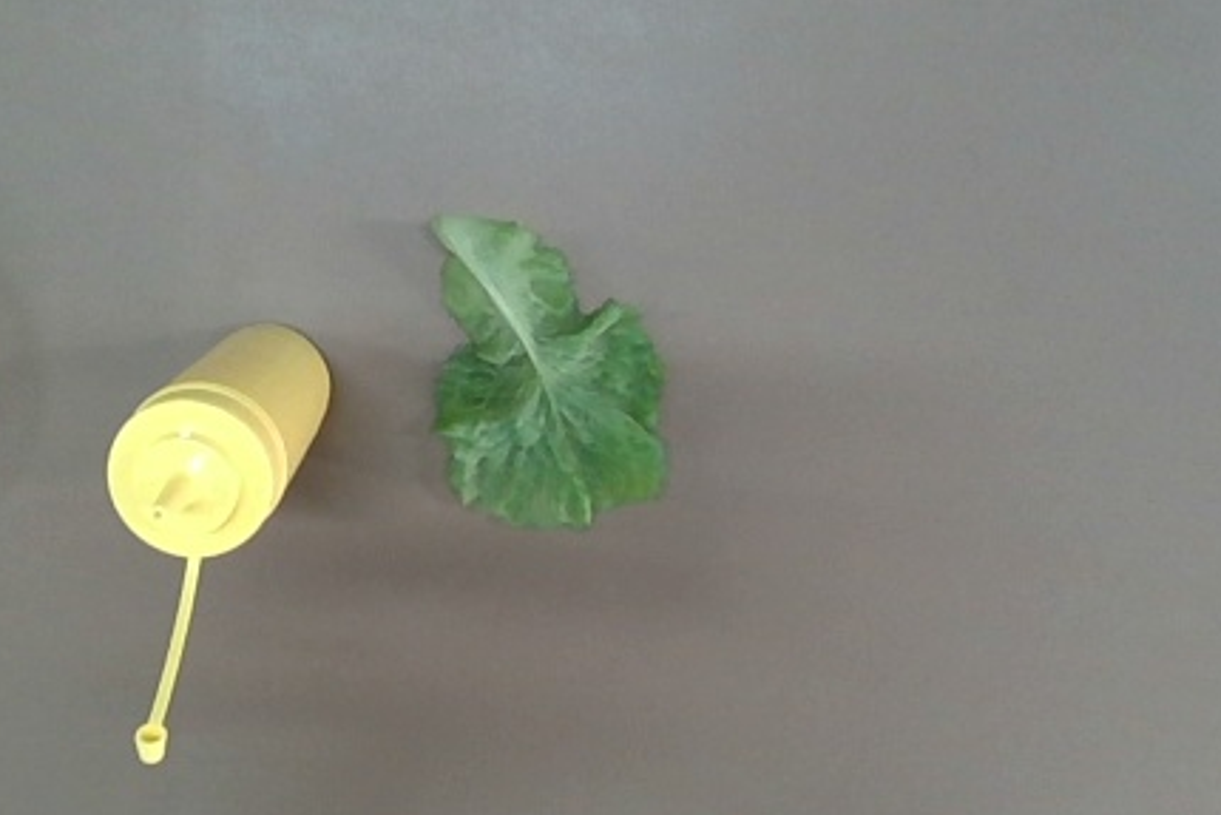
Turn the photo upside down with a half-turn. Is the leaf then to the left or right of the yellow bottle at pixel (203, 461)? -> left
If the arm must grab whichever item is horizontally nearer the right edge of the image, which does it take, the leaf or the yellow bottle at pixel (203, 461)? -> the leaf
